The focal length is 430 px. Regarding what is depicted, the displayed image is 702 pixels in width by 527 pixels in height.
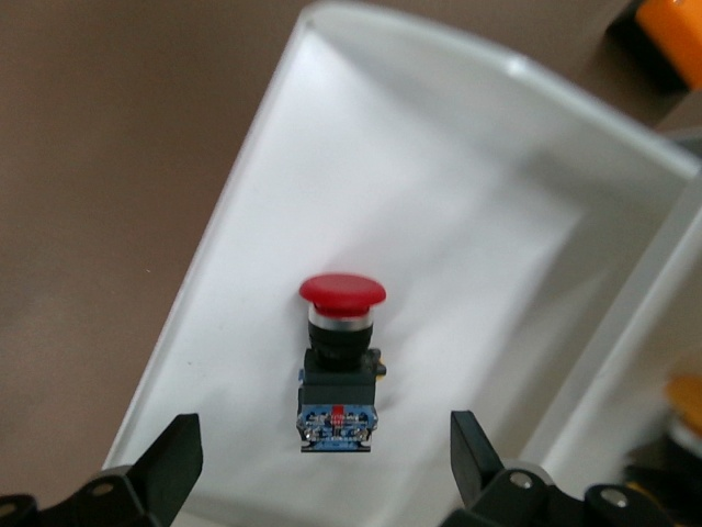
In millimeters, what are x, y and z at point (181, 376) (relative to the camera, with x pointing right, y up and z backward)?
(-90, -58, -221)

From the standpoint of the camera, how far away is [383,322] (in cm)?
23.3

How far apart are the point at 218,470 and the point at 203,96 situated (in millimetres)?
264

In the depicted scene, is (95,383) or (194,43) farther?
(95,383)

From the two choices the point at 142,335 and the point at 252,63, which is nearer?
the point at 252,63

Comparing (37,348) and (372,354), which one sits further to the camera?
(37,348)

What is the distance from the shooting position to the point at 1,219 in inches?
13.15

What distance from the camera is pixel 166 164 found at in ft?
1.093

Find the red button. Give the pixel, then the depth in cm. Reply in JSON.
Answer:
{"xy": [341, 358], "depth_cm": 21.0}

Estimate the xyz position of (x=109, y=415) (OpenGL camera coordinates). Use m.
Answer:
(-0.217, -0.133, -0.373)

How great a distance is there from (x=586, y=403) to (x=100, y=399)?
380mm

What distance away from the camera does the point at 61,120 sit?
1.055 feet

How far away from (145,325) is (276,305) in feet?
0.653

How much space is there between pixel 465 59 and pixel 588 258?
0.127 meters

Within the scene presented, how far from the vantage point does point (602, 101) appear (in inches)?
13.58

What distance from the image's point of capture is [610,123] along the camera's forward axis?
16.8 cm

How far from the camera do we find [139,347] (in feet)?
1.189

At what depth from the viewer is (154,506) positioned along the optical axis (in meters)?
0.114

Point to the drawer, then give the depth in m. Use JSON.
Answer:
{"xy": [263, 210], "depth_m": 0.203}
